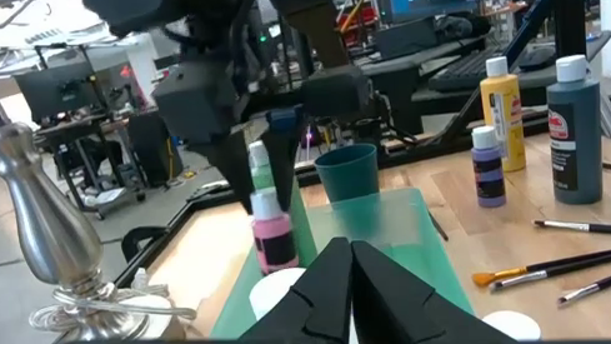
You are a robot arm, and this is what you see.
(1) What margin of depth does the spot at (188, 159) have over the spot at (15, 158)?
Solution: 3644 millimeters
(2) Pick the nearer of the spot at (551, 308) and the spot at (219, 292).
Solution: the spot at (551, 308)
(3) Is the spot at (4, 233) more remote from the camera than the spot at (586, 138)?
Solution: yes
